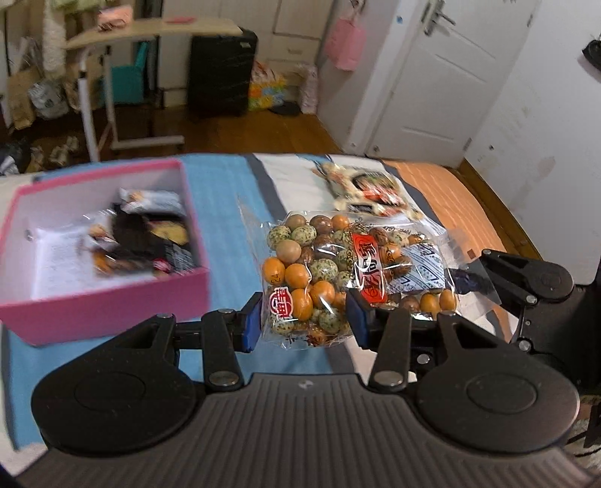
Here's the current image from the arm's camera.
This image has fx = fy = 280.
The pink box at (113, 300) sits 9 inches from the camera.
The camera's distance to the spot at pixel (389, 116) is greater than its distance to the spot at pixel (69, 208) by 42 inches.
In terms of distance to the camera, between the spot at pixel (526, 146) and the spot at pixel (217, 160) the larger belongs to the spot at pixel (526, 146).
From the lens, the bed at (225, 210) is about 18 inches away.
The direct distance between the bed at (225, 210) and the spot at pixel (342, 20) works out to 55 inches.
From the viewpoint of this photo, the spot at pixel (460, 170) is 71 inches away.
